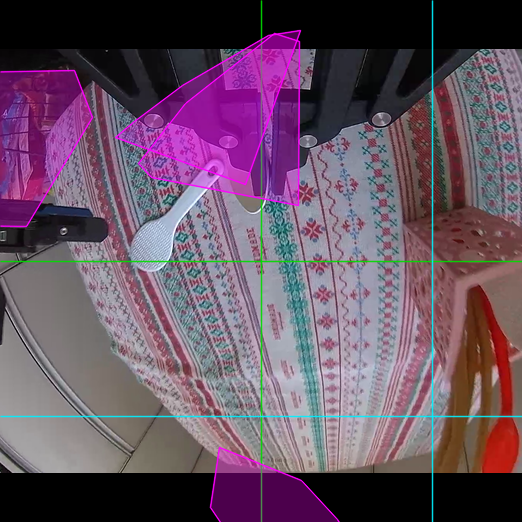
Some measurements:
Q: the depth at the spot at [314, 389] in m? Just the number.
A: 0.263
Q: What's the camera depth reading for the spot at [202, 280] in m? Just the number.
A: 0.229
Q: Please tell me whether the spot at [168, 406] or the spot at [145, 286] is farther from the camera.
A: spot at [168, 406]
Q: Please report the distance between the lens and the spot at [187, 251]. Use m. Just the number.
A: 0.219
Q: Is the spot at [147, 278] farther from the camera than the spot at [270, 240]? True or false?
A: true
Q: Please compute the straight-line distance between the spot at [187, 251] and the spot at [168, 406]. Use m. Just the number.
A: 0.355
